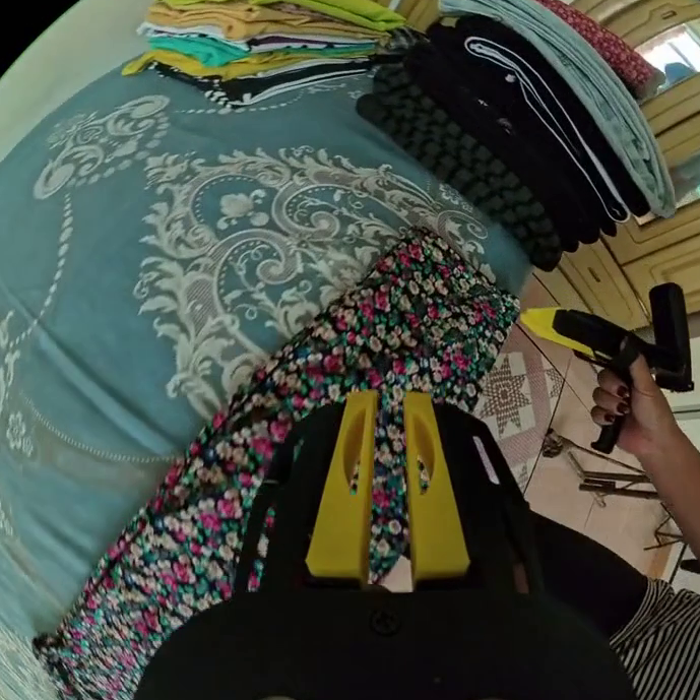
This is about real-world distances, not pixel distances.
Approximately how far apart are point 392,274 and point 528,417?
1446 mm

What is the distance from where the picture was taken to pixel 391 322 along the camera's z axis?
1.293 feet

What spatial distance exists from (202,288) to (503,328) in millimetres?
463

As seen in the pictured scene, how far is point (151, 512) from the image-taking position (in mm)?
260

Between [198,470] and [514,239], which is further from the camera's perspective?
[514,239]

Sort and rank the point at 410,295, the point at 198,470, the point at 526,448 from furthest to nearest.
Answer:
the point at 526,448 > the point at 410,295 > the point at 198,470

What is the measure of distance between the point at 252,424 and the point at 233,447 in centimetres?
3.7

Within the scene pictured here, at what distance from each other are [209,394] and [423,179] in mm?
532

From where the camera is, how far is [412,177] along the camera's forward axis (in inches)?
20.02

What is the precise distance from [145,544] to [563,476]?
209.8 cm

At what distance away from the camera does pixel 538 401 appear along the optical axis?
4.711 ft

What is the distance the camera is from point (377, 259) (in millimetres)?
437

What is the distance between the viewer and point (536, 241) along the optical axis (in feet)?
1.627

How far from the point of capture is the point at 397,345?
1.272 feet

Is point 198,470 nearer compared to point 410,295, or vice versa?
point 198,470

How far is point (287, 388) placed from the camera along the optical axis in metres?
0.345

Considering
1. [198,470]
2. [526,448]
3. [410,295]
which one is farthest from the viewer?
[526,448]

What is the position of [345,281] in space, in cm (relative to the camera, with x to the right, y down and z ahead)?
(-0.7, -10.0, 41.7)

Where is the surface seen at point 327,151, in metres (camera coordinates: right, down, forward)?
(-0.050, -0.371, 0.475)

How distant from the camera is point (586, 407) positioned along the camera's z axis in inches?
62.36

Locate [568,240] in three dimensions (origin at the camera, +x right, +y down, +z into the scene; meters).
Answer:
(0.447, -0.258, 0.480)

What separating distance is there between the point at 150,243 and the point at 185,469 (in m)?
0.325

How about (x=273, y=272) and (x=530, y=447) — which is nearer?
(x=273, y=272)
